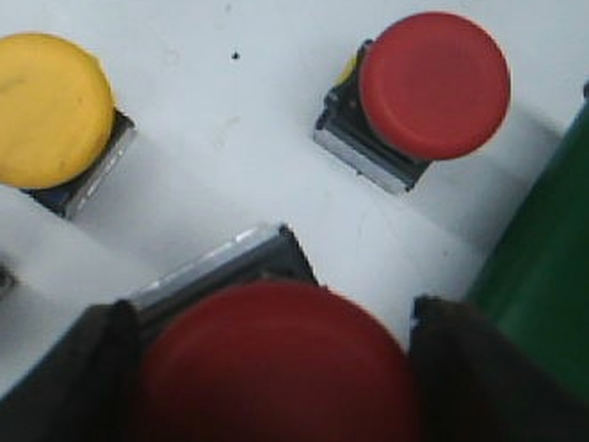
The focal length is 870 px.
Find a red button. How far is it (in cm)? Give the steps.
Pixel: (435, 72)
Endpoints: (360, 86), (509, 86)
Span in the image = 509 - 360 = 149 px
True span ≈ 3.8 cm
Depth = focal length * true span / span in the image = 870 * 3.8 / 149 = 22.2 cm
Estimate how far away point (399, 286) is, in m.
0.29
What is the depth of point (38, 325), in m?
0.28
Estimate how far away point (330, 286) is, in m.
0.29
